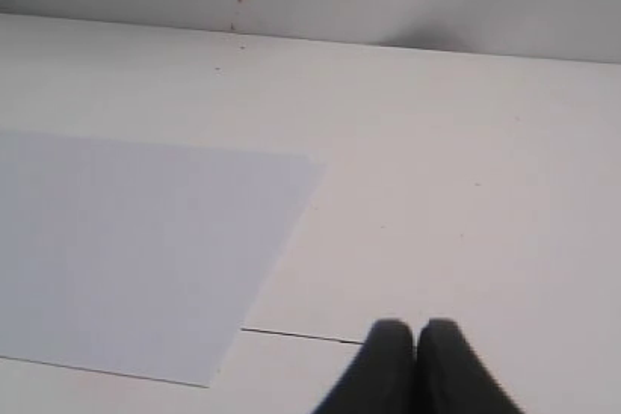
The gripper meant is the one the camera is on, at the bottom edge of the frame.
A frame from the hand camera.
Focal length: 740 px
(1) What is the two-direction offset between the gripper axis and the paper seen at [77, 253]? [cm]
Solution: left by 18.3 centimeters and down by 10.2 centimeters
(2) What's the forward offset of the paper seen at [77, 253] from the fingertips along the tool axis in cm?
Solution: 29.0 centimeters
